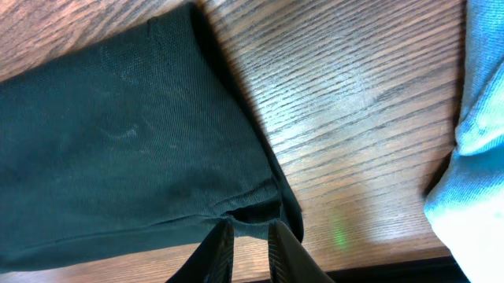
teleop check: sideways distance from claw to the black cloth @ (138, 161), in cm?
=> Left: 6.6 cm.
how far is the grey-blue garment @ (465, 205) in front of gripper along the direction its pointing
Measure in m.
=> 0.039 m.
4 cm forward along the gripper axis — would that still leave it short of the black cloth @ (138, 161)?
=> Yes.
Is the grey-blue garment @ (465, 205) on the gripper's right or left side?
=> Right.
